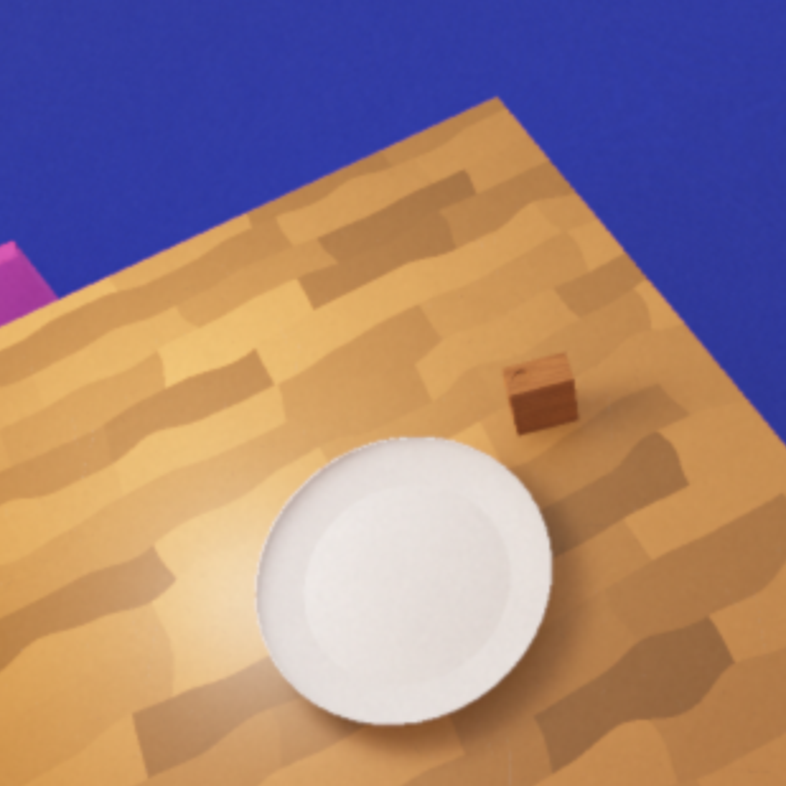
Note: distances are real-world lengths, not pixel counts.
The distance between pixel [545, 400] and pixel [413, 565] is 203mm.
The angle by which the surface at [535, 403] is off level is 89°.
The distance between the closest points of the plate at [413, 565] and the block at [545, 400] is 45mm.
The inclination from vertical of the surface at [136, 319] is 90°.
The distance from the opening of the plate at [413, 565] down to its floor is 26mm.
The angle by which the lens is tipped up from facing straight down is 34°.
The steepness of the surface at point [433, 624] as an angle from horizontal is 0°.
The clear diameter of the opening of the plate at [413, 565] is 276mm.
